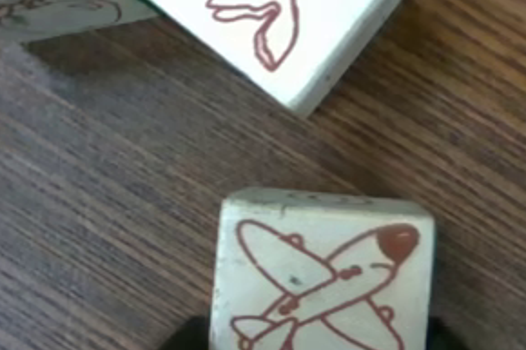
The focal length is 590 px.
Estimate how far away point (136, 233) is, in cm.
11.5
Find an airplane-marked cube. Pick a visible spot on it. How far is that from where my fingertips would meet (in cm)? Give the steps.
Where the fingertips would meet: at (314, 344), depth ≈ 9.5 cm
Airplane-marked cube: at (323, 254), depth ≈ 8.3 cm
Ahead = object depth - fingertip depth = 8.3 - 9.5 = -1.2 cm
Right of the fingertips ≈ 0.1 cm
Down from the fingertips ≈ -1.7 cm
Distance = √(ahead² + right² + down²) = √((-1.2)² + 0.1² + (-1.7)²) = 2.1 cm
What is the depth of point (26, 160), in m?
0.116
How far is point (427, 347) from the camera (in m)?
0.083
